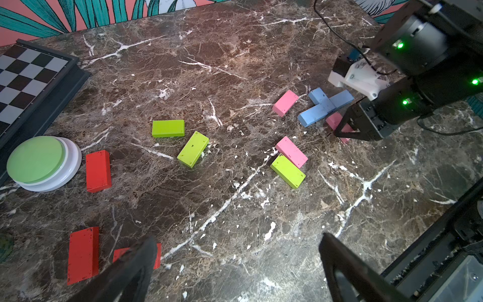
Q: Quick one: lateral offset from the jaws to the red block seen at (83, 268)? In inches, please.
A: 8.2 in left, roughly.
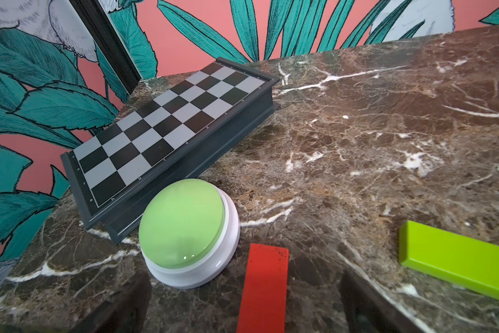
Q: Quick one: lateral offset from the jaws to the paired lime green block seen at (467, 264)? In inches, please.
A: 5.6 in right, roughly.
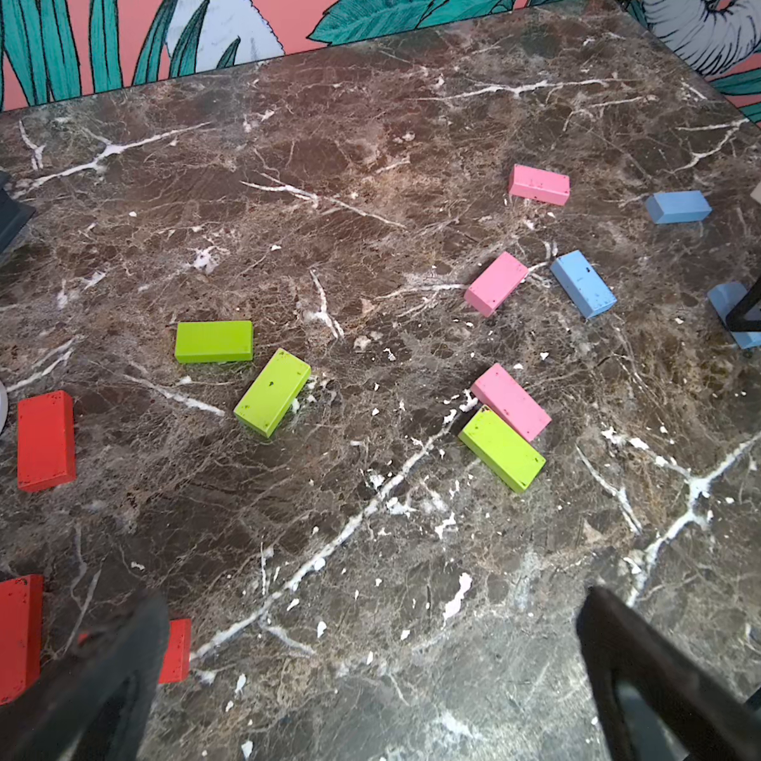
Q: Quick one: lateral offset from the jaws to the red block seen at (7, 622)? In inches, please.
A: 8.4 in left, roughly.
